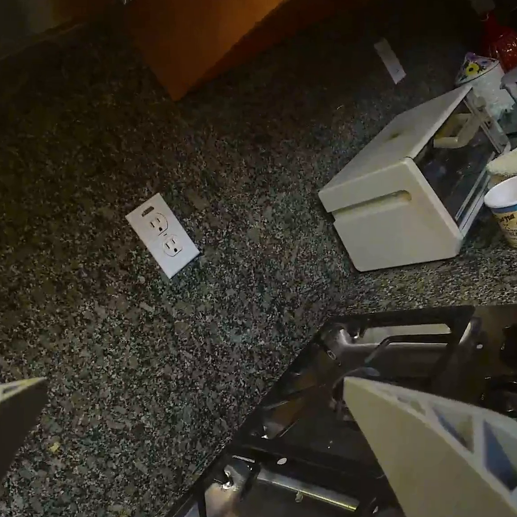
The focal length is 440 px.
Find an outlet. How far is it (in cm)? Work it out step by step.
Pixel: (152, 220)
Opposite edges: (141, 204), (184, 265)
Apparent span = √((184 − 141)² + (265 − 204)²) = 75 px
True span ≈ 11.2 cm
Depth = focal length × true span / apparent span = 440 × 11.2 / 75 = 65.7 cm
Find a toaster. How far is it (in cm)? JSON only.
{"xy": [406, 199], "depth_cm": 68.1}
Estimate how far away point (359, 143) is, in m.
0.916
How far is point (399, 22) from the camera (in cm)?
108.7
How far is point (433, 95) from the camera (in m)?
1.122
